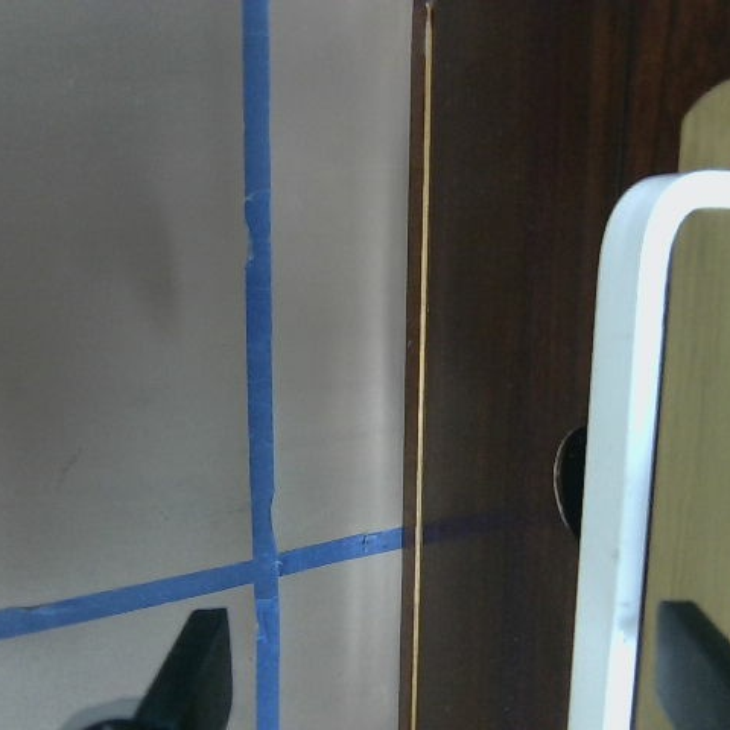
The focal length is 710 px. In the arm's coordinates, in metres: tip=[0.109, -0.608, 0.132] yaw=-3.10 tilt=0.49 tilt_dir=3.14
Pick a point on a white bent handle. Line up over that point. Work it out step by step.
White bent handle: at (648, 213)
Spot straight below the gripper: (258, 475)
Error right in the image ≈ 0.035 m
Error up in the image ≈ 0.090 m
Image right, in the arm's axes = (cos(yaw), sin(yaw)) = (cos(-3.10), sin(-3.10)) = (-0.999, -0.042)
Image up, in the arm's axes = (-sin(yaw), cos(yaw)) = (0.042, -0.999)
Move = error right × image right + error up × image up = 0.035 × (-0.999, -0.042) + 0.090 × (0.042, -0.999) = (-0.031, -0.091) m
Target = tip + move = (0.109, -0.608) + (-0.031, -0.091) = (0.078, -0.699) m
Distance to move = √((-0.031)² + (-0.091)²) = 0.096 m
Lined up already (within 0.02 m)? 0.096 ≥ 0.02, so no
